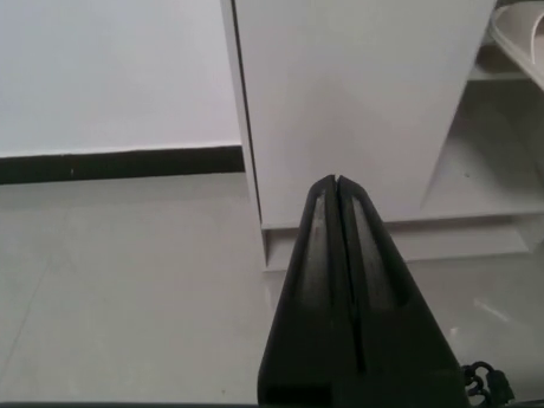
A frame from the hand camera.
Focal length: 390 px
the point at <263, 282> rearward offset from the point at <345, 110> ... 22.9 centimeters.
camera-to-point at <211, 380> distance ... 53.4 centimeters.
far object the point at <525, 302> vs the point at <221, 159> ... The point at <221, 159>.
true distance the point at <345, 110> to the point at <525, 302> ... 45.3 centimeters.
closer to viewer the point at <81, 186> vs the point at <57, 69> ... The point at <57, 69>.
